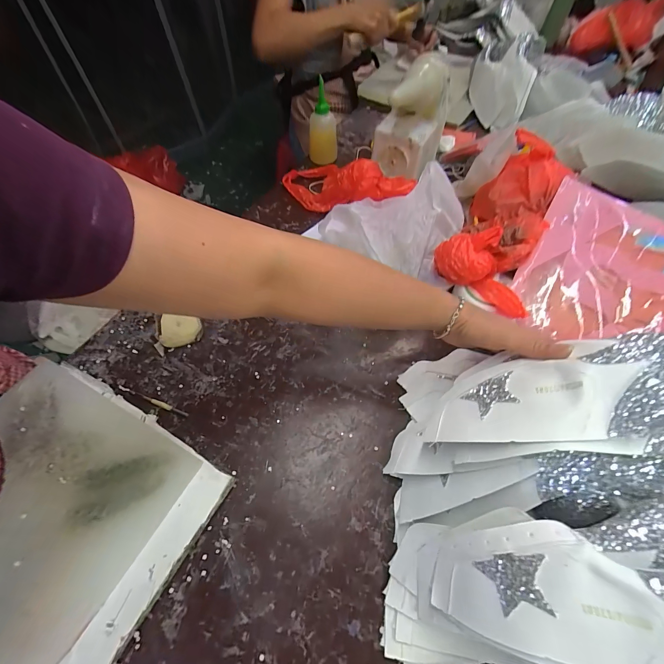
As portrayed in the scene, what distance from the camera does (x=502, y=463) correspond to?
0.288m

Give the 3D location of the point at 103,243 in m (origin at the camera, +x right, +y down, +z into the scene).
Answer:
(-0.132, -0.051, 0.177)

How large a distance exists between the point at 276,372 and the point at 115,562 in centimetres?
26.1

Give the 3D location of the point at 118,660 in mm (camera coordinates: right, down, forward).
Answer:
(-204, 314, 293)

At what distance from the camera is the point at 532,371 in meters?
0.291

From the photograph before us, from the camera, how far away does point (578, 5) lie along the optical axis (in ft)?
3.345

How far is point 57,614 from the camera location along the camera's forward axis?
0.278 m

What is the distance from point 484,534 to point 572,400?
13.5cm

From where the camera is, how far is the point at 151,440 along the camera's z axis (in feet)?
1.162

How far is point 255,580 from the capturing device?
1.070ft

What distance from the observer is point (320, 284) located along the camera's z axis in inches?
11.13

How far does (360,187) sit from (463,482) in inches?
20.10

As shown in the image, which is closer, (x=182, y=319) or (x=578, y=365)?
(x=578, y=365)

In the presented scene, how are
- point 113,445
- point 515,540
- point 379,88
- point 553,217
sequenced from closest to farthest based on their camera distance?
point 515,540 < point 113,445 < point 553,217 < point 379,88

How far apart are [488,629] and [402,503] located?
0.408 feet

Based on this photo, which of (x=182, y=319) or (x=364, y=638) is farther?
(x=182, y=319)

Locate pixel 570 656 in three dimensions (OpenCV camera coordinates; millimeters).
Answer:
(167, 227, 215)

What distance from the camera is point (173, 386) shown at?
44.0 centimetres

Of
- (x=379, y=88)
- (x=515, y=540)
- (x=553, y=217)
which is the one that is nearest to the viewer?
(x=515, y=540)

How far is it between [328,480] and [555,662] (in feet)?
0.762

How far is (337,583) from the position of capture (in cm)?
32.5

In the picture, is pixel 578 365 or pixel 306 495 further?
pixel 306 495

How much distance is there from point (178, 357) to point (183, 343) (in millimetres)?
23
